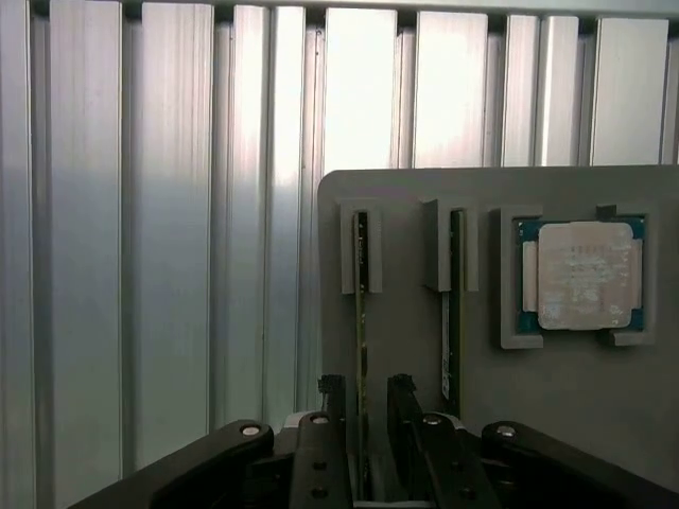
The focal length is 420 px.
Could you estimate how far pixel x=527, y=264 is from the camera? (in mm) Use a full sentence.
The z-distance from the camera to pixel x=527, y=264 is 164 mm.
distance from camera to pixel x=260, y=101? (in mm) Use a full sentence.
The camera is separated from pixel x=260, y=101 by 181 mm.
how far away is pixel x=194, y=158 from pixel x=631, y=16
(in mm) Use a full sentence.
As the crow flies, pixel x=631, y=16 to pixel x=194, y=158 is 200 mm.
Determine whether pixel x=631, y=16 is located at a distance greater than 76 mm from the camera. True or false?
true
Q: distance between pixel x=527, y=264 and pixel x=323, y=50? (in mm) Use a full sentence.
As the crow flies, pixel x=527, y=264 to pixel x=323, y=50 is 125 mm.
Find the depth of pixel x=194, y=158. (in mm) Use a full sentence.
Along the camera's viewing axis, pixel x=194, y=158 is 181 mm out.
